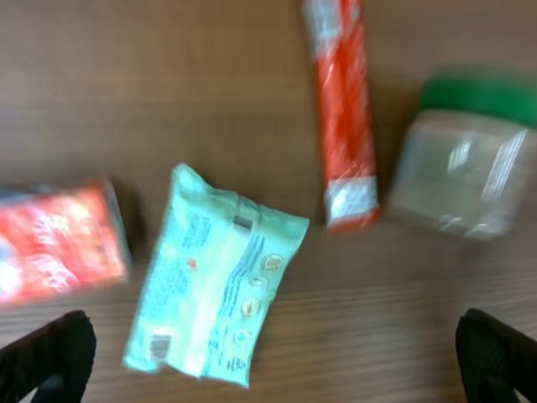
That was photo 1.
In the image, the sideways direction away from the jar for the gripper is left.
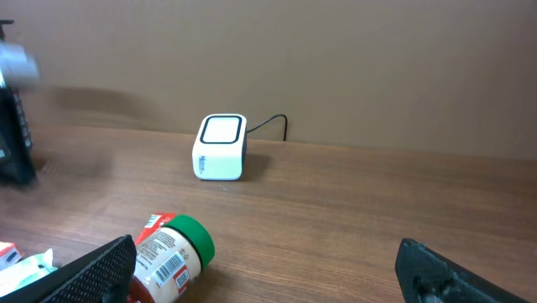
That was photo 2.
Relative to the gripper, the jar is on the left.
